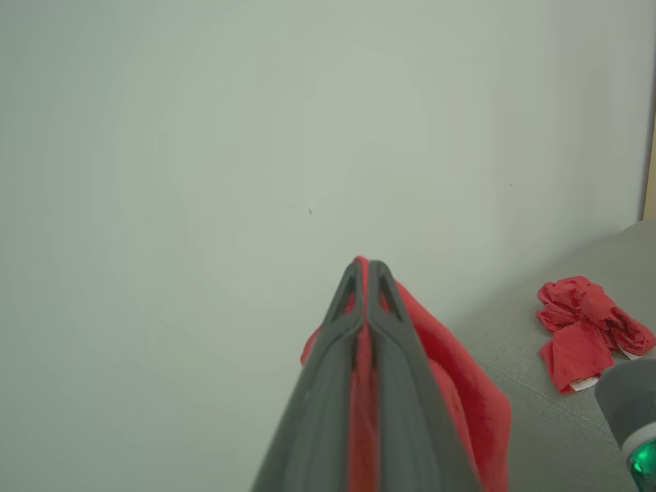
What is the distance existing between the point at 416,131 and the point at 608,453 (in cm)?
60.0

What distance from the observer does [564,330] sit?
0.462m

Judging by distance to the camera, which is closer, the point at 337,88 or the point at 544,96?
the point at 337,88

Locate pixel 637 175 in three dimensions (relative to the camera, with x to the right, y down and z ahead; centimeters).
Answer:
(123.6, -28.9, 118.1)

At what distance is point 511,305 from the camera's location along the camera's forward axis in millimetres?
637

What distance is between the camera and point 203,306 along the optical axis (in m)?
0.527

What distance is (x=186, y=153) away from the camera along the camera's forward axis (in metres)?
0.483

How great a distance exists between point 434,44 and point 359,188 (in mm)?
327

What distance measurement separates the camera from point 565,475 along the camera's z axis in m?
0.391

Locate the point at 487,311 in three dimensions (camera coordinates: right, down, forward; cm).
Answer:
(32.8, 13.5, 64.4)

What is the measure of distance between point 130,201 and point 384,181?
418 mm

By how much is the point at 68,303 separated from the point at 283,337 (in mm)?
310

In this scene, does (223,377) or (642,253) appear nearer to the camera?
(223,377)

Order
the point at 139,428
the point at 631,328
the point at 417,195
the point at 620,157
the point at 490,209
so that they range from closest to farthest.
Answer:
the point at 631,328, the point at 139,428, the point at 417,195, the point at 490,209, the point at 620,157

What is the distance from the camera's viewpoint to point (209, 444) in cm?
56.0

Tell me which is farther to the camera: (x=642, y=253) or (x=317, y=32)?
(x=642, y=253)

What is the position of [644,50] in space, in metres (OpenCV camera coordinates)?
(1.136, -0.715, 1.054)

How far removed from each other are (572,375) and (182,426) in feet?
1.948

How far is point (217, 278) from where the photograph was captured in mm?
530

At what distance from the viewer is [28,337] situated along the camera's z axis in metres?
0.434

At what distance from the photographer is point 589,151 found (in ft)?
3.203

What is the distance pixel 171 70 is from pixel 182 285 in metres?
0.294

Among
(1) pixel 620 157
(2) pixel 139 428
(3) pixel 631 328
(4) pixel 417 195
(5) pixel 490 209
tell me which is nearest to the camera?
(3) pixel 631 328
